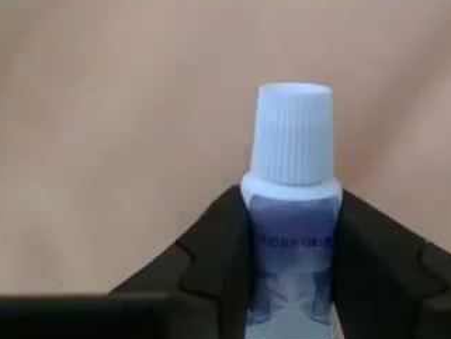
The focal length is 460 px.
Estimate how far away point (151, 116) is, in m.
0.156
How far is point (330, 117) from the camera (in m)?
0.092
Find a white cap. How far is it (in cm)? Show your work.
Location: (294, 107)
Edge pixels: (255, 134), (332, 134)
Apparent size = 332 - 255 = 77 px
Physical size ≈ 1.5 cm
Distance from the camera = focal length · physical size / apparent size = 460 · 1.5 / 77 = 9.0 cm
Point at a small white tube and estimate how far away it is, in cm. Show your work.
Location: (291, 189)
Edge pixels: (253, 231), (333, 231)
Apparent size = 333 - 253 = 80 px
Physical size ≈ 1.6 cm
Distance from the camera = focal length · physical size / apparent size = 460 · 1.6 / 80 = 9.2 cm
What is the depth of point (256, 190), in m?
0.090
